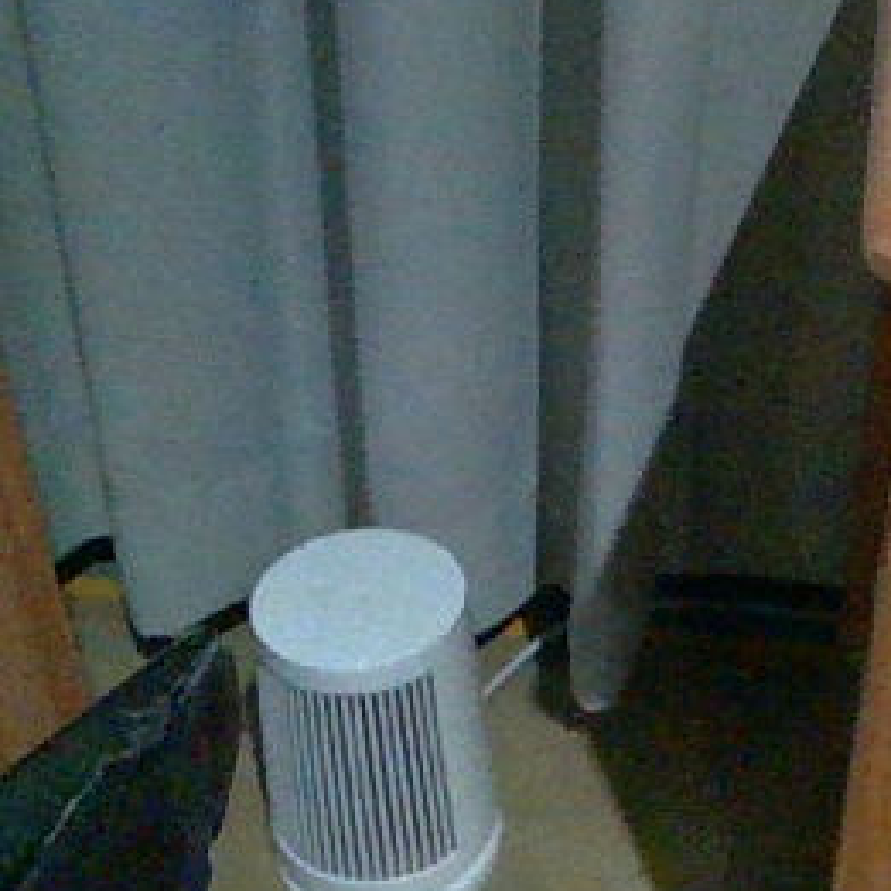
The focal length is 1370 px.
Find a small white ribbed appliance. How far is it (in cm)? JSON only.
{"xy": [373, 728], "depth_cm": 72.5}
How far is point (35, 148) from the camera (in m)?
0.739
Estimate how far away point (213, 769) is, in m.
0.093
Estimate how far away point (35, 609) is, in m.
0.437
